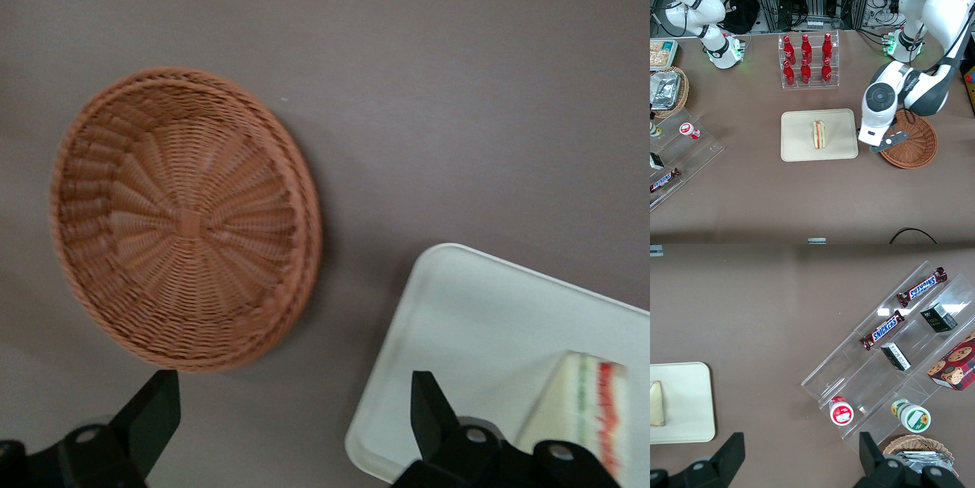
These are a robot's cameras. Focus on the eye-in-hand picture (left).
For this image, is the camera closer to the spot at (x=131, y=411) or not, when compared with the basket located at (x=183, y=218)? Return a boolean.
true
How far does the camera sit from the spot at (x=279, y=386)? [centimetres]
44.0
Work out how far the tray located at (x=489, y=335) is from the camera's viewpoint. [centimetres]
37.9
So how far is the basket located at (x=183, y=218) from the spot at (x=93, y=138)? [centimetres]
11.6
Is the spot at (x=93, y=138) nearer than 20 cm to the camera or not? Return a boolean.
false
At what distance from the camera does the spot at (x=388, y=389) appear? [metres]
0.411
